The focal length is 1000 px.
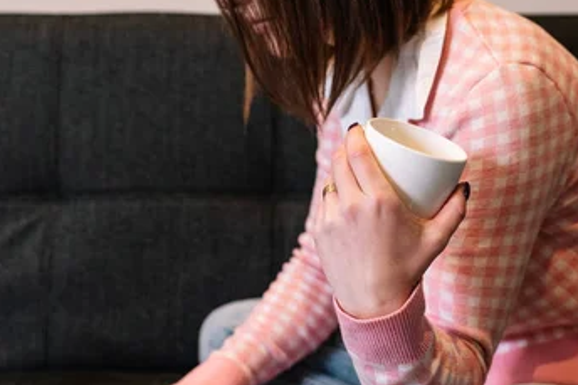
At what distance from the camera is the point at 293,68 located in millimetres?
1002

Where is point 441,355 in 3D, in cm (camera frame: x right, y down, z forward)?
(13, 14, 84)

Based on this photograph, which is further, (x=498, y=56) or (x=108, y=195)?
(x=108, y=195)

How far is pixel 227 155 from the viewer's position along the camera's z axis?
5.02ft

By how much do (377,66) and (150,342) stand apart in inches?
27.3

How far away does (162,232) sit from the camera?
1.52 metres

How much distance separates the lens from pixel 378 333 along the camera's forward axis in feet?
2.59

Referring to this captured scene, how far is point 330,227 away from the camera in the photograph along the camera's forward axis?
31.0 inches

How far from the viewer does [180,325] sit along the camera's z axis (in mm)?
1518

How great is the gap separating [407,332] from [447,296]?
0.11m

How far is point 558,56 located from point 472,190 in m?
0.17

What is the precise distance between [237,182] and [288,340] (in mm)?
366

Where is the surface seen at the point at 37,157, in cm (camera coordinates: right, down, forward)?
(-38, -5, 154)

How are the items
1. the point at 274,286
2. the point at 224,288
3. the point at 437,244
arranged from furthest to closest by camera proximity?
1. the point at 224,288
2. the point at 274,286
3. the point at 437,244

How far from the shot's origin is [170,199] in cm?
153

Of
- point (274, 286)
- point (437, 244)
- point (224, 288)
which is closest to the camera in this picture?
point (437, 244)

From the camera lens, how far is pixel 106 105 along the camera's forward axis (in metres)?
1.53

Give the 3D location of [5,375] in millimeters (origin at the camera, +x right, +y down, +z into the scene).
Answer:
(-421, 273, 1506)

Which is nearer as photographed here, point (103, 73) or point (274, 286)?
point (274, 286)

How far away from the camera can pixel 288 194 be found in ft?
5.10

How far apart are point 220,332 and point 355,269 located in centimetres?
61

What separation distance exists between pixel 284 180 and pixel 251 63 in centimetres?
51
